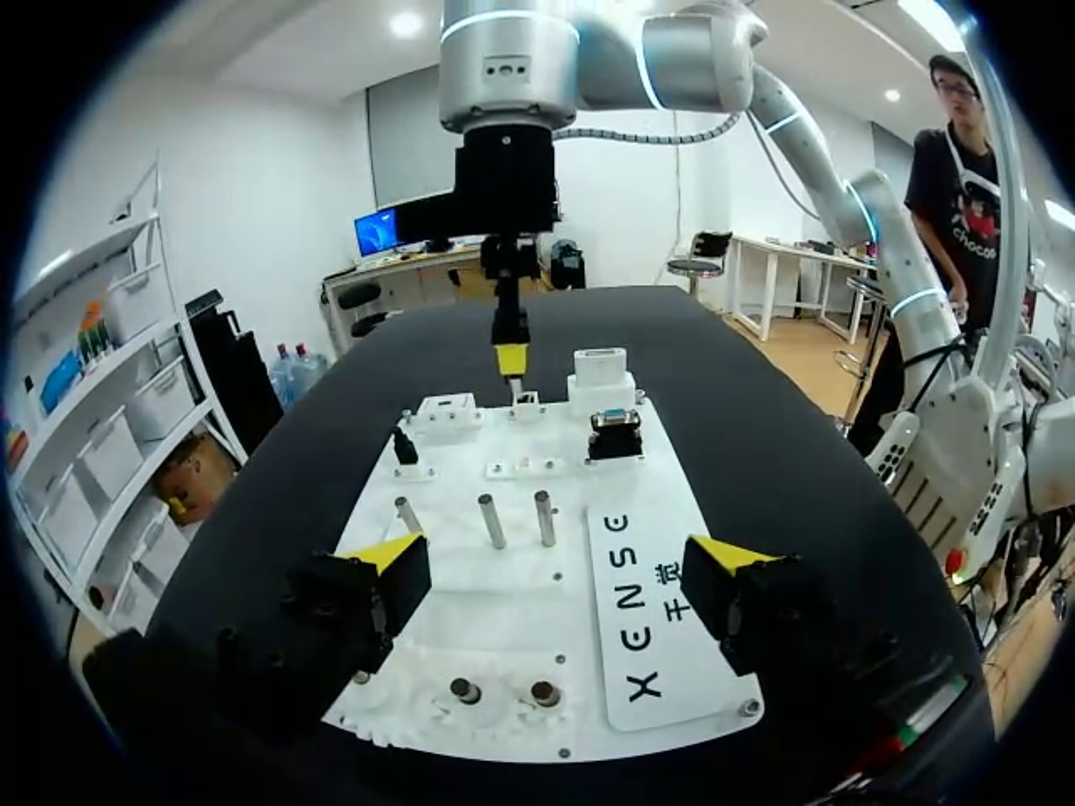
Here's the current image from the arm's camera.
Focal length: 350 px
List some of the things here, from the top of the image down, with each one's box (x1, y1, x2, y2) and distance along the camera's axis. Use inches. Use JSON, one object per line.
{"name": "computer monitor", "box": [354, 208, 400, 257], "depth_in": 96.4}
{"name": "white desk", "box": [729, 237, 875, 344], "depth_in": 76.9}
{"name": "water bottle", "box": [269, 344, 296, 411], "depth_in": 59.9}
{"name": "water bottle", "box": [294, 344, 328, 400], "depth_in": 62.3}
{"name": "white assembly board", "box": [324, 395, 764, 762], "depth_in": 6.2}
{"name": "metal peg", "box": [534, 490, 556, 547], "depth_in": 7.1}
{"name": "metal peg", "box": [479, 494, 506, 549], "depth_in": 7.1}
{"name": "metal peg", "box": [450, 678, 482, 705], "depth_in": 3.7}
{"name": "metal peg", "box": [531, 680, 561, 709], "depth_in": 3.7}

